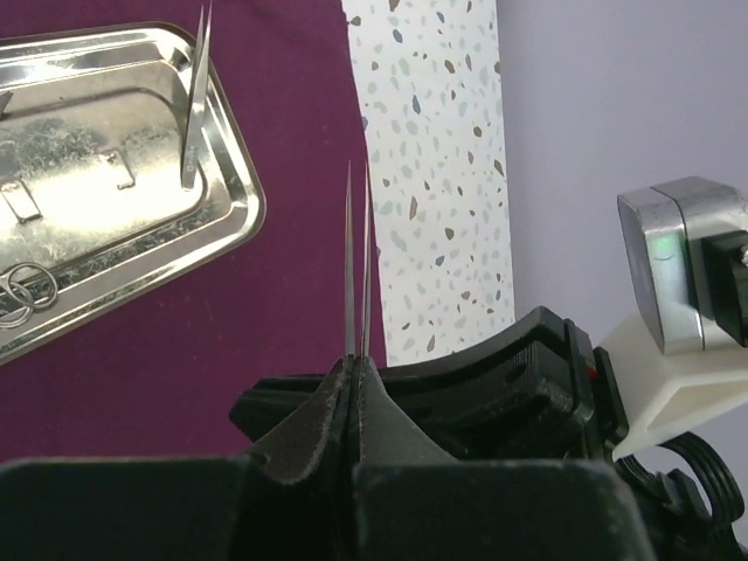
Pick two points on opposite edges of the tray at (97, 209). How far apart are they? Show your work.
Actual size ≈ 18.5 cm
Opposite edges: (132, 26), (132, 297)
Apparent size = 297 - 26 = 271 px
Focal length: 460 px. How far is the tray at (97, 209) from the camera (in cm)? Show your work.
Depth = focal length × actual size / apparent size = 460 × 18.5 / 271 = 31.4 cm
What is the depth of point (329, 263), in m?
0.44
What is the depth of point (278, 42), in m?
0.39
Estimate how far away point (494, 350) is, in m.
0.16
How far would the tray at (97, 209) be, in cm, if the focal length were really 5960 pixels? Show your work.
Depth = focal length × actual size / apparent size = 5960 × 18.5 / 271 = 406.9 cm
